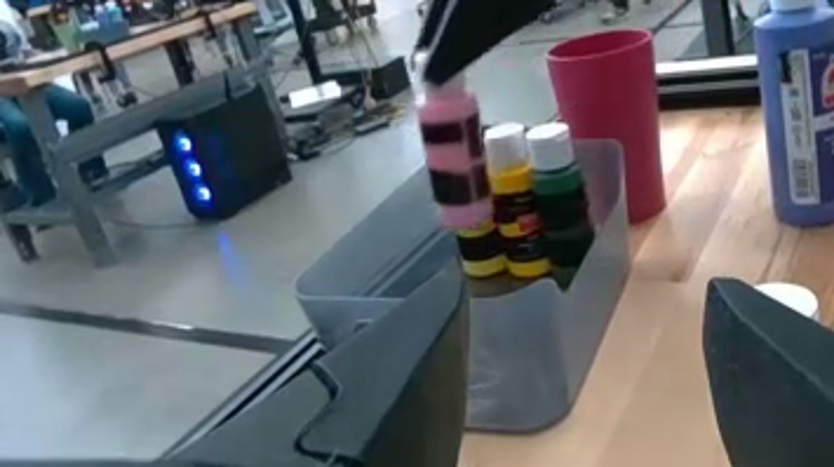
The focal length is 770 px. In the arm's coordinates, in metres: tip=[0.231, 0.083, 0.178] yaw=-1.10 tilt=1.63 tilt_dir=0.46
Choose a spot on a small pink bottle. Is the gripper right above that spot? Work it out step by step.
Small pink bottle: at (449, 156)
Where the gripper would land: below the picture
Offset right in the picture ≈ -0.058 m
Offset up in the picture ≈ 0.284 m
Picture right, in the arm's axes = (cos(yaw), sin(yaw)) = (cos(-1.10), sin(-1.10)) = (0.454, -0.891)
Picture up, in the arm's axes = (-sin(yaw), cos(yaw)) = (0.891, 0.454)
Move = offset right × picture right + offset up × picture up = -0.058 × (0.454, -0.891) + 0.284 × (0.891, 0.454) = (0.227, 0.181) m
Goal = tip + move = (0.231, 0.083) + (0.227, 0.181) = (0.458, 0.264) m
Distance to move = √(0.227² + 0.181²) = 0.290 m
Lined up (within 0.02 m)? 0.290 ≥ 0.02, so no
